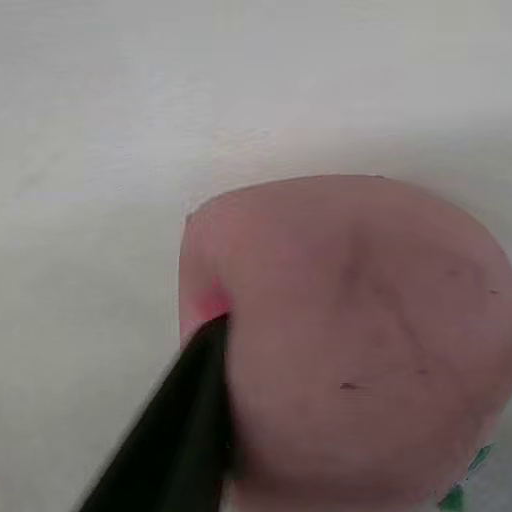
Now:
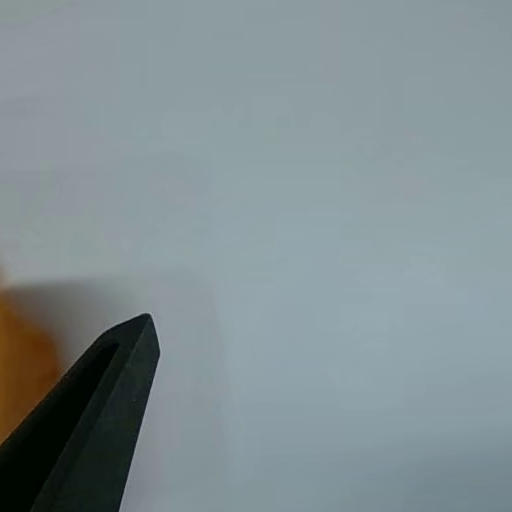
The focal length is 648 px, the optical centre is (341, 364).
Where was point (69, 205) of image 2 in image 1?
out of view
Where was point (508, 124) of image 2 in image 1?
out of view
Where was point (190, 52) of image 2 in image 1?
out of view
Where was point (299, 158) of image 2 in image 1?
out of view
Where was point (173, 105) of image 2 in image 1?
out of view
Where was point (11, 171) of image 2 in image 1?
out of view
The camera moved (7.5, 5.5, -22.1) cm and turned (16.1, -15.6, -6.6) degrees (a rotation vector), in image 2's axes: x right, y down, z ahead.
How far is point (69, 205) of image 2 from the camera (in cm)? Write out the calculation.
In image 1: out of view, so can't triangulate
Depth by eye: about 41.8 cm
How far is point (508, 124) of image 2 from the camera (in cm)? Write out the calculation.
In image 1: out of view, so can't triangulate
Depth by eye: about 34.6 cm
